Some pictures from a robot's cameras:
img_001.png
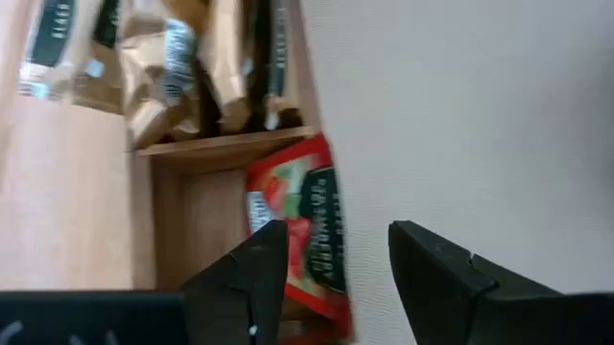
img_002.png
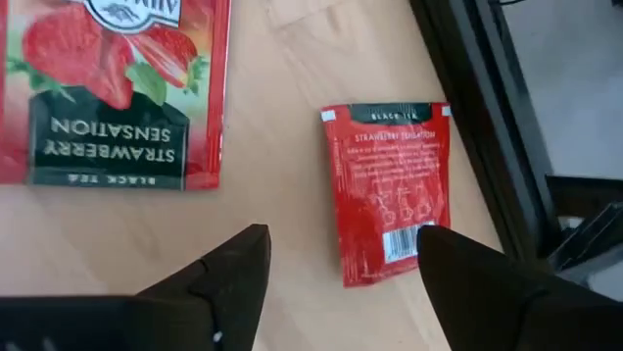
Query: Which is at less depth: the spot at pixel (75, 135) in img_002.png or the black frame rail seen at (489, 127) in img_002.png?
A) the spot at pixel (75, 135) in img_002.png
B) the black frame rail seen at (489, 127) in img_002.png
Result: A) the spot at pixel (75, 135) in img_002.png
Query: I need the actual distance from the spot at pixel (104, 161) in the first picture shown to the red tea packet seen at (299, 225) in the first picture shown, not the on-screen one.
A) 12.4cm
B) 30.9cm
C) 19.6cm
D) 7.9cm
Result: A) 12.4cm
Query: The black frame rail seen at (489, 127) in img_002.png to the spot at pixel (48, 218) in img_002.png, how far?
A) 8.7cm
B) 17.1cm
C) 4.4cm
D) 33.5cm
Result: B) 17.1cm
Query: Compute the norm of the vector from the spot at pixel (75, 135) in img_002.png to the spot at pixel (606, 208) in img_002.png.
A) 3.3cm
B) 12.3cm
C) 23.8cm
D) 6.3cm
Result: C) 23.8cm
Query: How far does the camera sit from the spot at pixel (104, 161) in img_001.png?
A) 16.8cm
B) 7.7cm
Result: A) 16.8cm
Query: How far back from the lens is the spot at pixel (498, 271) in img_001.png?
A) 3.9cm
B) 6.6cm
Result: B) 6.6cm
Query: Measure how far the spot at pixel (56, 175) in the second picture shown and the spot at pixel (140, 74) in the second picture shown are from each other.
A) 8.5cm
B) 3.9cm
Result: B) 3.9cm
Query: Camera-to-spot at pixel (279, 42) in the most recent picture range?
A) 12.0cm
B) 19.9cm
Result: A) 12.0cm
